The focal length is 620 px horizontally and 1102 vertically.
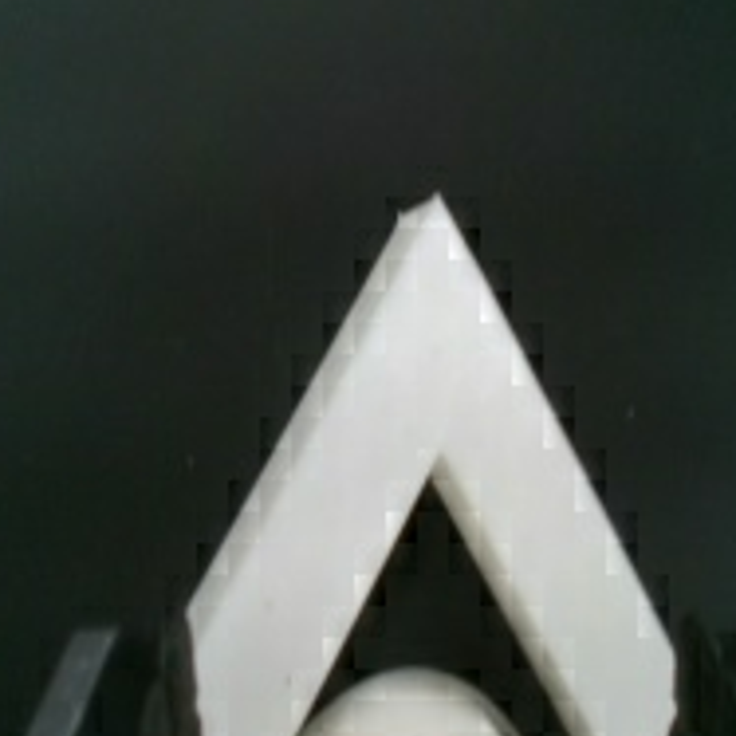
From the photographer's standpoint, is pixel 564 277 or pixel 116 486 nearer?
pixel 116 486

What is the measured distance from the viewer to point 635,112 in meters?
0.17

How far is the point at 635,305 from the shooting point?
17.2 centimetres

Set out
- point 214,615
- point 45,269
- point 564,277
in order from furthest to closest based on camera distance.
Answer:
1. point 564,277
2. point 45,269
3. point 214,615

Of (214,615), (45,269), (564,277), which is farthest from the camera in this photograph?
(564,277)

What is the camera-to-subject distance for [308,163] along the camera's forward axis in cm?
15.0

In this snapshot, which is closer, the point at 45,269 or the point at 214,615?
the point at 214,615

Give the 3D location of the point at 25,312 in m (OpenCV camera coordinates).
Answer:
(-0.073, -0.007, 0.137)

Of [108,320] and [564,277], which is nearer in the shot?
[108,320]

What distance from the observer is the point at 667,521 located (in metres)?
0.18

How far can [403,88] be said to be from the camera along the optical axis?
155 mm

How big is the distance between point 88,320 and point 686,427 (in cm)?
15.9

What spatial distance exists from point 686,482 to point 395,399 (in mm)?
103

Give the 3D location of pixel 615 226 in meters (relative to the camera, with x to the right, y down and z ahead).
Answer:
(0.069, -0.022, 0.170)

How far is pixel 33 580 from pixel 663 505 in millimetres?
161

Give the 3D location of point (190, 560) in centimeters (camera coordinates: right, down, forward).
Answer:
(-4.1, 2.5, 14.6)

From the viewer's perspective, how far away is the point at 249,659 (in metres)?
0.12

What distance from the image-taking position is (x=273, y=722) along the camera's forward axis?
12.0 centimetres

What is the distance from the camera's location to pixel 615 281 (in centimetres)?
17.0

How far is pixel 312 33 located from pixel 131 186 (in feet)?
0.15

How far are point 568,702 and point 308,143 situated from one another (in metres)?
0.09

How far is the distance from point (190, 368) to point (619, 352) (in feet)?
0.37

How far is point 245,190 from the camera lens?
0.481 feet
